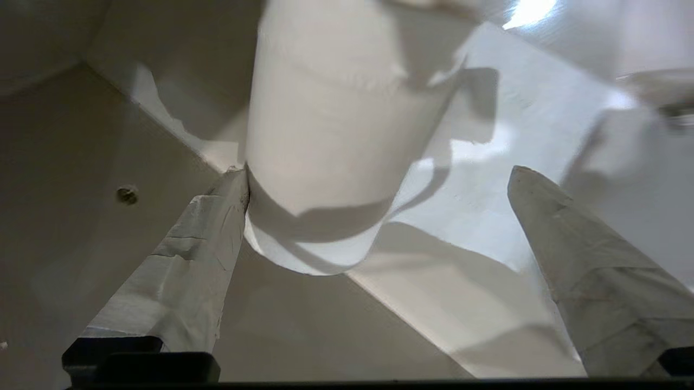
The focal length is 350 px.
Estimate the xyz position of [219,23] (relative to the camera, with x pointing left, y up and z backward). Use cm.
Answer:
(4.9, 6.7, -13.6)

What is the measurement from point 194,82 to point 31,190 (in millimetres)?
71

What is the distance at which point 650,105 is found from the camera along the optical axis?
0.13 meters

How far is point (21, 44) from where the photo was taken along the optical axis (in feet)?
0.43

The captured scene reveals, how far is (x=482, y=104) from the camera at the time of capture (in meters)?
0.14

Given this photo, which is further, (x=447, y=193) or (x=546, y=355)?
(x=546, y=355)

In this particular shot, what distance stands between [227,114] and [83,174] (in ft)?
0.20

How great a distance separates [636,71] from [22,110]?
22.2 centimetres

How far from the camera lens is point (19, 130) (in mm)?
122

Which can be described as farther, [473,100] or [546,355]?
[546,355]

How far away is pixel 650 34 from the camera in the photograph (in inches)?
4.58

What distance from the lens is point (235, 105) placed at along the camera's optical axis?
156mm

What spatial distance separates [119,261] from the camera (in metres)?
0.12

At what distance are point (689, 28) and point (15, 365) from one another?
227 mm

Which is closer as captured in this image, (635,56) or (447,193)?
(635,56)

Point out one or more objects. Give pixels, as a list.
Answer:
- toilet-paper roll [331,136]

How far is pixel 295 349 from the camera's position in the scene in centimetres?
16.4

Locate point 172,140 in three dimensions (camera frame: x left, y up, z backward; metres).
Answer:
(0.082, 0.026, -0.166)
